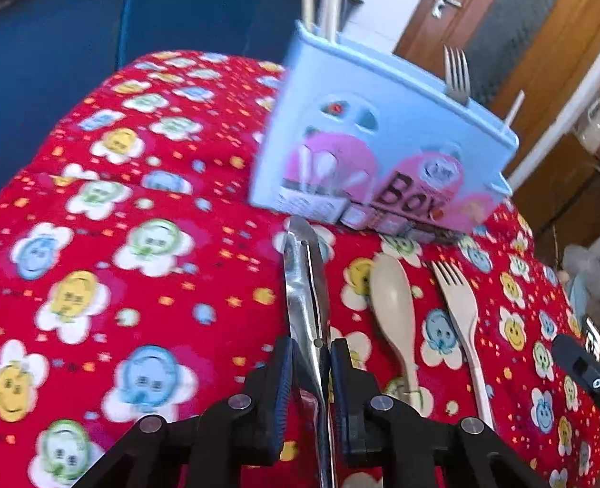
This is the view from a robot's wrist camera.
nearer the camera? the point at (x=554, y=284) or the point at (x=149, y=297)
the point at (x=149, y=297)
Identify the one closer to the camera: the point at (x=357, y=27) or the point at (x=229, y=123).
the point at (x=229, y=123)
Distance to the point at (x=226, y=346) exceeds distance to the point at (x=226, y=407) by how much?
approx. 48 mm
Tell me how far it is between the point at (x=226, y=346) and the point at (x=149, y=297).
approx. 43 mm
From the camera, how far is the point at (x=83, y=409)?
approx. 82 mm
